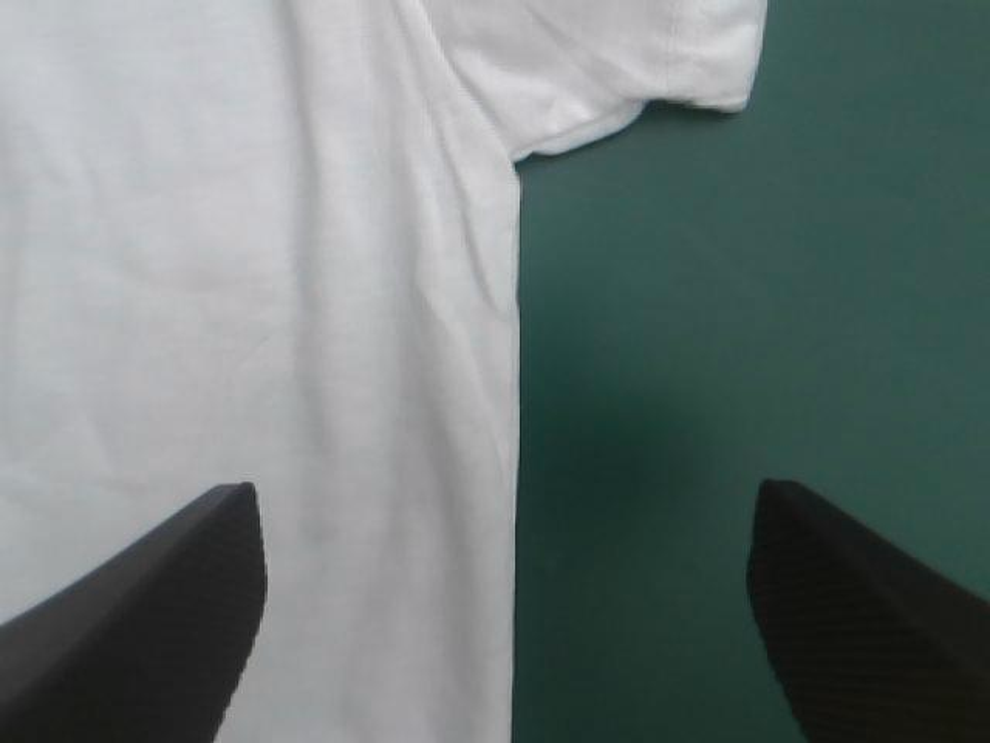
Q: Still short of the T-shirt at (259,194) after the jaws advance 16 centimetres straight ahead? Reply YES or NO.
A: NO
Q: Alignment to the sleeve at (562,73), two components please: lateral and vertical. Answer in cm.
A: right by 1.6, up by 6.7
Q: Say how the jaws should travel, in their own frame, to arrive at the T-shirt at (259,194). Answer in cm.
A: left by 6.1, up by 3.8, forward by 9.2
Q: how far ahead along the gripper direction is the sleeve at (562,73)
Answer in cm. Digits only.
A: 10.2
